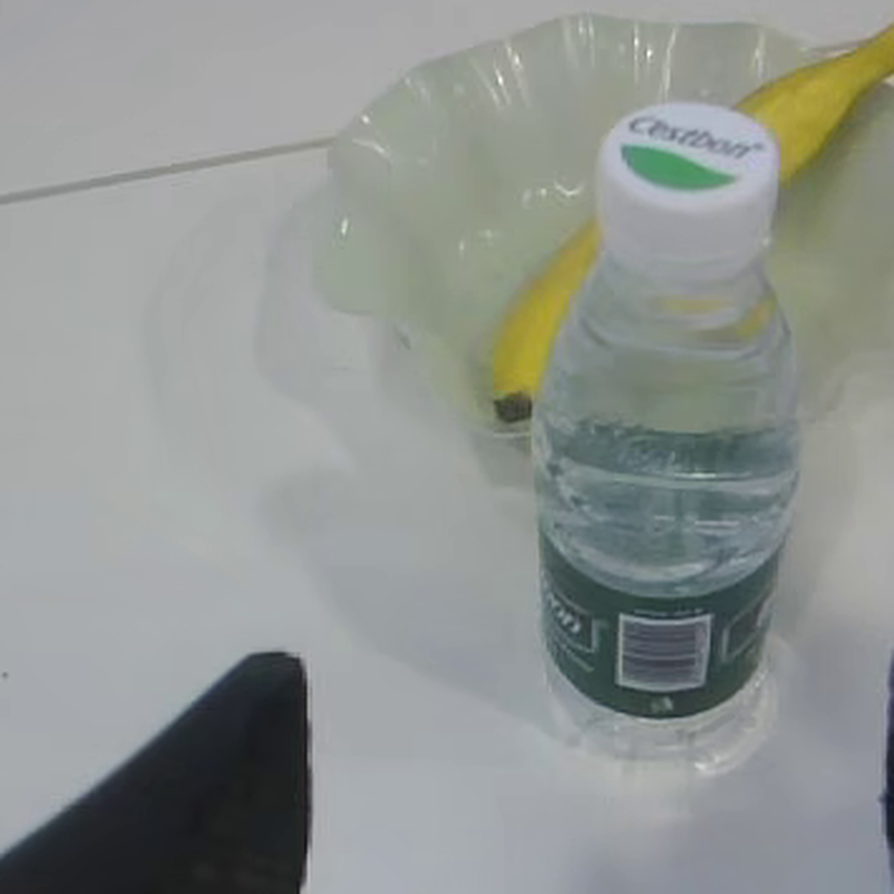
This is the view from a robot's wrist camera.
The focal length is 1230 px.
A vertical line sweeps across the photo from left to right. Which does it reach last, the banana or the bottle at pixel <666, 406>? the banana
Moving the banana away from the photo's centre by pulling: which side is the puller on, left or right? right
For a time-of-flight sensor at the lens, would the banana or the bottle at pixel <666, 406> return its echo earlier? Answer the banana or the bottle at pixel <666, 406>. the bottle
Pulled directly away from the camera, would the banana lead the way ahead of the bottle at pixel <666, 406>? yes
